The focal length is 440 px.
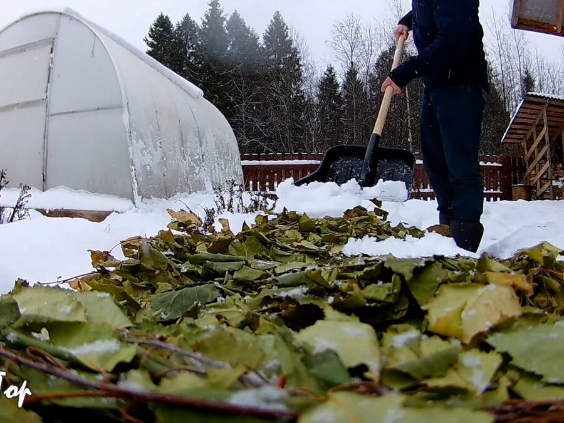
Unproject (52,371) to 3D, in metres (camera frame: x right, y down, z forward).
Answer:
(-0.27, 0.19, 0.51)

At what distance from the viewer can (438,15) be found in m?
2.50

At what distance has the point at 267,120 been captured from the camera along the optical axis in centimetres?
2149

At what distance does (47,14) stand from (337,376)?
6317 mm

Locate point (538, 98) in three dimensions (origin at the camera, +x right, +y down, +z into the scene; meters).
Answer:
(6.85, -3.02, 12.09)

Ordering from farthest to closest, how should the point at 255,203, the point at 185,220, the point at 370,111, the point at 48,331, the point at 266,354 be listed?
1. the point at 370,111
2. the point at 255,203
3. the point at 185,220
4. the point at 48,331
5. the point at 266,354

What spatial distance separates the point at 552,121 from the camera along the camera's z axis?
43.4 feet

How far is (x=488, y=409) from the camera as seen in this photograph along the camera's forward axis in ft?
1.51

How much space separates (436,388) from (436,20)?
8.08 feet

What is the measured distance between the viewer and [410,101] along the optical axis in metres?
19.9

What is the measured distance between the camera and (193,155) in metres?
6.21

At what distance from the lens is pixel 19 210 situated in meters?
3.92

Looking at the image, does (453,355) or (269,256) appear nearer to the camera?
(453,355)

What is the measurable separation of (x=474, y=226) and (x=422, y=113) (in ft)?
2.74

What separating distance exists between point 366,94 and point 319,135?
2968 millimetres

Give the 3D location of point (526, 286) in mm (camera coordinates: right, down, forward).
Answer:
(473, 146, 874)

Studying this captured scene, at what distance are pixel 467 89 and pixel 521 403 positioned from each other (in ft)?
7.65

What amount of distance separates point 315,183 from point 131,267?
2.53m

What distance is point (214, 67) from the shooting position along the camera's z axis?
2484 centimetres

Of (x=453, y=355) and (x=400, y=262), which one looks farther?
(x=400, y=262)

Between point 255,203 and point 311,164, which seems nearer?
point 255,203

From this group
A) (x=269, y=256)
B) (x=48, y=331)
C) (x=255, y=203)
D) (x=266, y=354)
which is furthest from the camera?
(x=255, y=203)

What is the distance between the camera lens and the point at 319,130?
21102 millimetres
